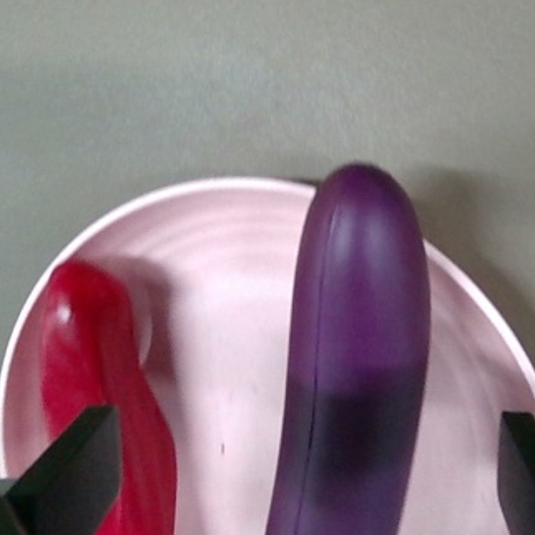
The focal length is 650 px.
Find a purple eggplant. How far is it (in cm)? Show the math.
Pixel: (348, 381)
Edges: (287, 377), (422, 394)
Size in pixels = sqrt((422 - 287)**2 + (394 - 377)**2) = 136 px
Physical size ~ 3.5 cm
Depth = focal length * physical size / size in pixels = 650 * 3.5 / 136 = 16.7 cm
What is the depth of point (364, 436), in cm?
15.9
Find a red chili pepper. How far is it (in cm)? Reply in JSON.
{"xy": [152, 481], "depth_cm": 21.7}
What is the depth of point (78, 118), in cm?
24.4
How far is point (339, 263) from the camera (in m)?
0.15
